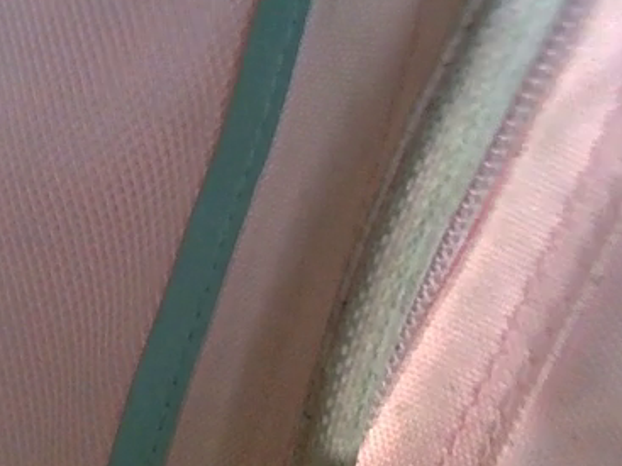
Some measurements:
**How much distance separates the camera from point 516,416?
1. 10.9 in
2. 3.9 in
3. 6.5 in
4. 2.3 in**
2.

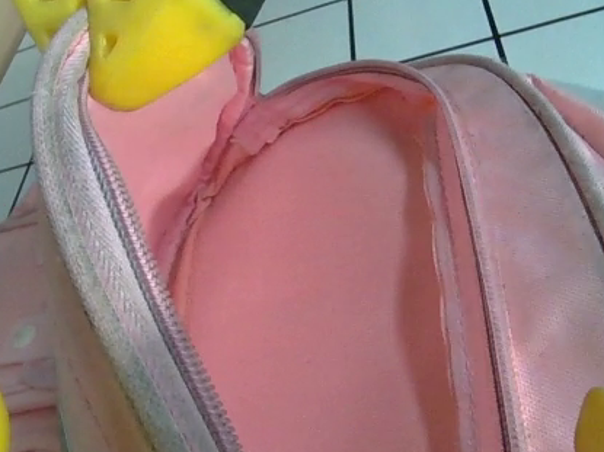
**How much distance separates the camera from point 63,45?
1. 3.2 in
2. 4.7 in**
2.

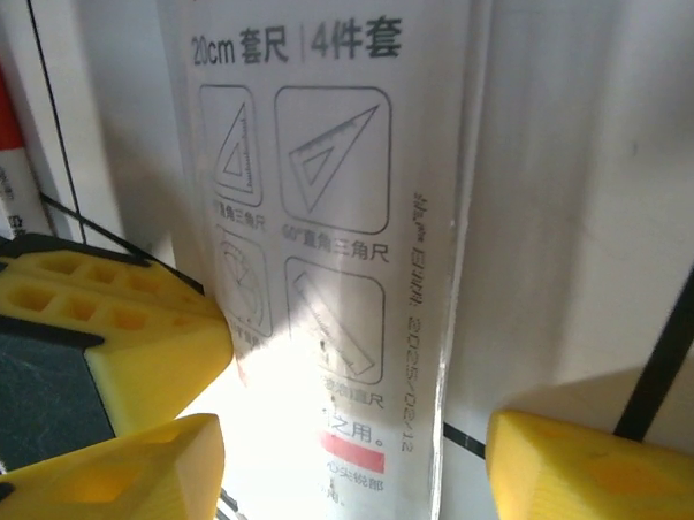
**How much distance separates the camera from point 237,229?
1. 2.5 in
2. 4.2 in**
2.

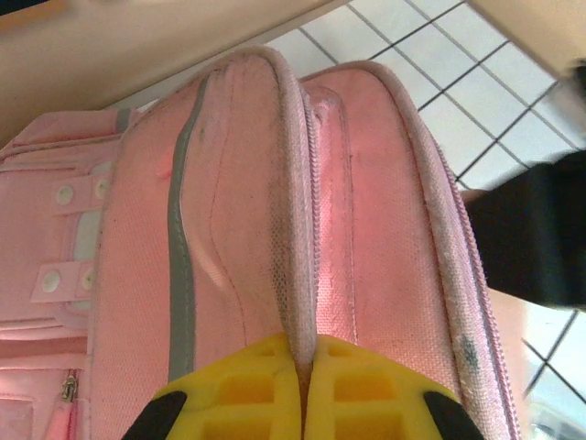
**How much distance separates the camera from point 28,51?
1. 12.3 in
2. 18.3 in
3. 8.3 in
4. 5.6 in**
1.

